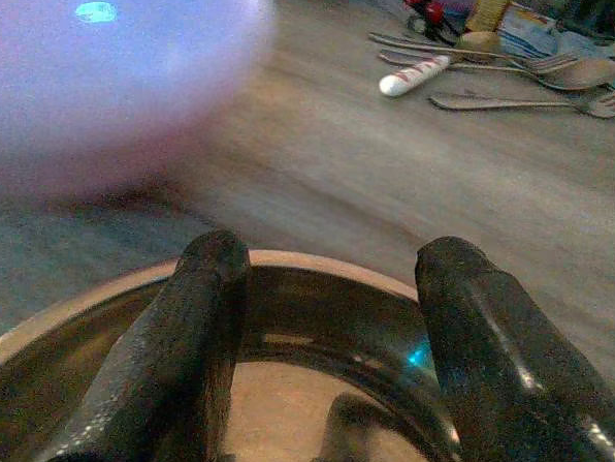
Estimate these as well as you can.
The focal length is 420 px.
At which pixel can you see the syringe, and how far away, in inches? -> syringe not found
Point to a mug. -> not in frame
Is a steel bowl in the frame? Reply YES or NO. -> YES
